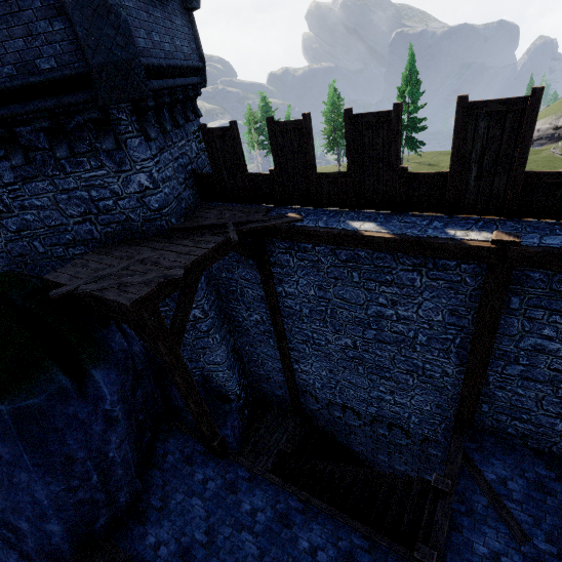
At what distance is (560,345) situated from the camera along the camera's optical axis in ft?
18.4

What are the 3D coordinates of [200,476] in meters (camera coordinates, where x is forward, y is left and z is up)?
(7.95, 1.98, -4.85)

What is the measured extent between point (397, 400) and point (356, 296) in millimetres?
3397

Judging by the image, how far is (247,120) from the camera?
200 feet

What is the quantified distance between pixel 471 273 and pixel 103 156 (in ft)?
25.2

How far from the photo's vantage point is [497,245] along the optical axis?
5.28m

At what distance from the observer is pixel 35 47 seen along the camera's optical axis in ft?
19.1

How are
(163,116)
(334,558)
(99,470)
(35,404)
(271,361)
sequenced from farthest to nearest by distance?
(271,361)
(163,116)
(99,470)
(35,404)
(334,558)

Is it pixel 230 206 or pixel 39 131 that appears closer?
pixel 39 131

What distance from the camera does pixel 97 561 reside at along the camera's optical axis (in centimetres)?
678

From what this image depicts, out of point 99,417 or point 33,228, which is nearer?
point 99,417

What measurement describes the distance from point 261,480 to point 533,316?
22.1 feet

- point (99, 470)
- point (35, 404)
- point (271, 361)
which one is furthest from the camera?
point (271, 361)

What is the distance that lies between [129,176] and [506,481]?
10376mm

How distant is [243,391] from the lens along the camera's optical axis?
38.9 ft

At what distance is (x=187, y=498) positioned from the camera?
7.55m

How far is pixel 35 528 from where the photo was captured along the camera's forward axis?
23.0 ft

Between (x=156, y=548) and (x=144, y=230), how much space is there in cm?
701

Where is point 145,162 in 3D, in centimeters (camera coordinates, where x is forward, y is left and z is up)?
(722, 286, 249)

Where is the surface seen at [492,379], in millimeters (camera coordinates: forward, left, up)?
(6715, -4524, -2119)

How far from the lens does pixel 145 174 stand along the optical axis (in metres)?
7.32

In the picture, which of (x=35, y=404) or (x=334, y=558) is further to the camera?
(x=35, y=404)

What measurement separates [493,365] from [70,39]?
382 inches
